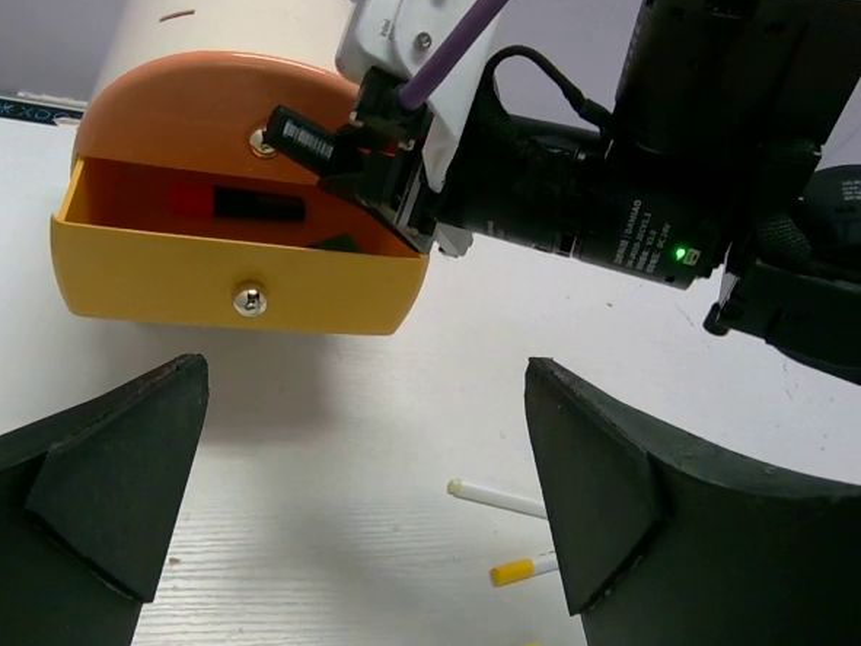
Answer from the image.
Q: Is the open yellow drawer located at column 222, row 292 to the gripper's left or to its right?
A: left
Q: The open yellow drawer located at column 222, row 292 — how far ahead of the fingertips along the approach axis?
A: about 14.9 centimetres
